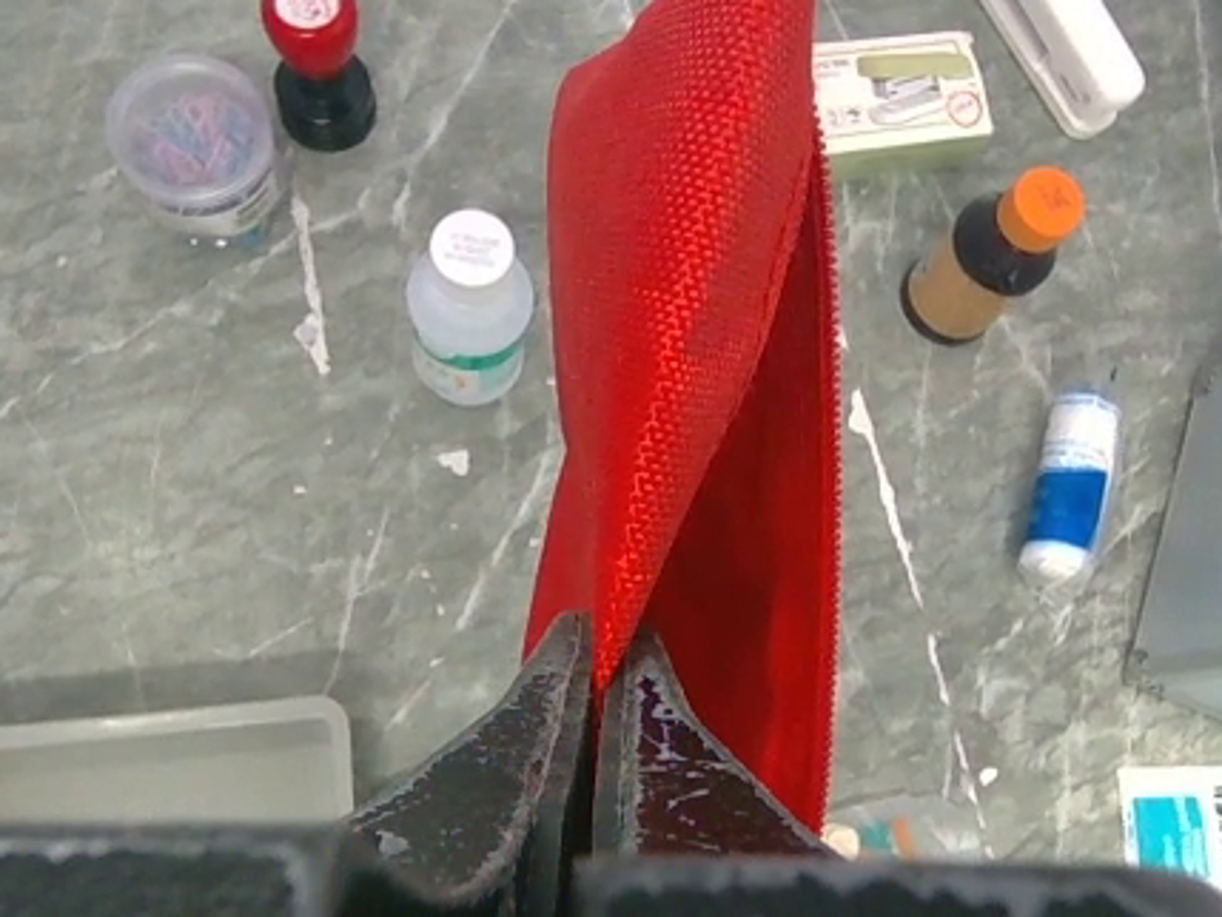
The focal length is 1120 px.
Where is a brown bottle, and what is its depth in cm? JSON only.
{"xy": [992, 257], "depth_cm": 44.5}
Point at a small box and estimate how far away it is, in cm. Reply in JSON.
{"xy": [904, 103], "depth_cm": 49.6}
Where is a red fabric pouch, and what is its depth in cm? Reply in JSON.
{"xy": [690, 195], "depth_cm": 11.5}
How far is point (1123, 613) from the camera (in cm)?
50.0
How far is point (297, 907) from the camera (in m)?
0.034
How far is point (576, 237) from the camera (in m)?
0.137
